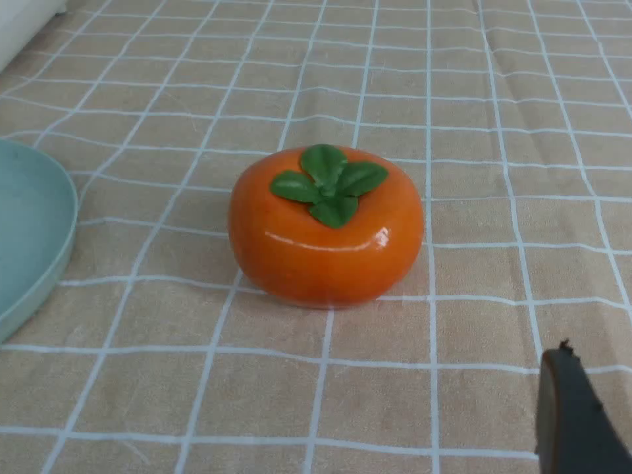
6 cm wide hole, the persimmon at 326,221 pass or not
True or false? false
